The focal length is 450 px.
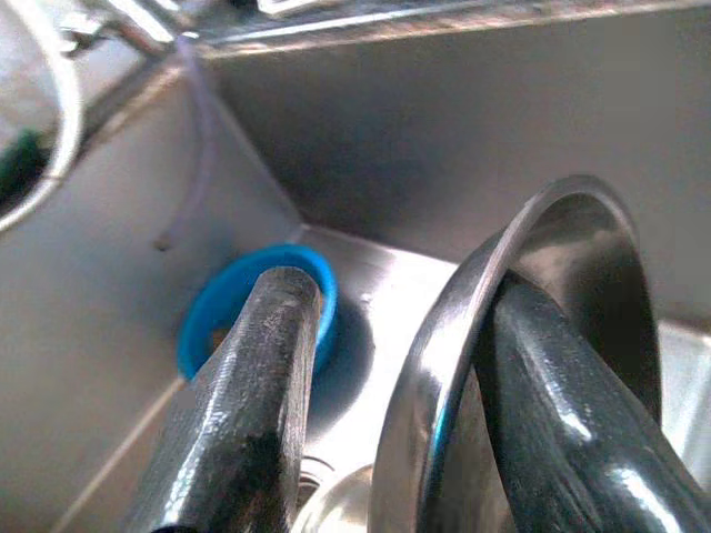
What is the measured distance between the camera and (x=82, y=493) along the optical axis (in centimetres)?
40.8

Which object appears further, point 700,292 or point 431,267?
point 431,267

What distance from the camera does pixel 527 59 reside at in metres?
0.20

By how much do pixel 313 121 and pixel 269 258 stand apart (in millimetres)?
152

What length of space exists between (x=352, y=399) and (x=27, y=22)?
0.39 m

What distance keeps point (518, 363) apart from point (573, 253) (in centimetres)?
9.7

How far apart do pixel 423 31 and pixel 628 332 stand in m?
0.17

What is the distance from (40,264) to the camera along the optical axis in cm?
34.2

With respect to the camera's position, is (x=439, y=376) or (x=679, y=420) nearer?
(x=439, y=376)

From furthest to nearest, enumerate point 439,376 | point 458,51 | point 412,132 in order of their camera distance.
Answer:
point 412,132
point 458,51
point 439,376

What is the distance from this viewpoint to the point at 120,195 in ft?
1.24

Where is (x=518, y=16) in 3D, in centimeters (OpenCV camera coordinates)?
(7.0, -11.0, 19.5)

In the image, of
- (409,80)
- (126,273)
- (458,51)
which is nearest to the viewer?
(458,51)

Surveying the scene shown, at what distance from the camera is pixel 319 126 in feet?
1.09

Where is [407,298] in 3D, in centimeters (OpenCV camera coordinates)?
(4.3, 3.1, 40.5)

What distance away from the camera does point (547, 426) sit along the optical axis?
0.06m

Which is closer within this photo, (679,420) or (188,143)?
(679,420)

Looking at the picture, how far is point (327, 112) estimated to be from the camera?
1.030 feet

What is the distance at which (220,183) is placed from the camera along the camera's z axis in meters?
0.44

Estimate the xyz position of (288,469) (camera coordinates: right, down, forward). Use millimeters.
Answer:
(-10, 29, 62)

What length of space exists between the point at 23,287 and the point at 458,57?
35.2cm

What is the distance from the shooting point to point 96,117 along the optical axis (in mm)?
359

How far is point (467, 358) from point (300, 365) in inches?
1.09
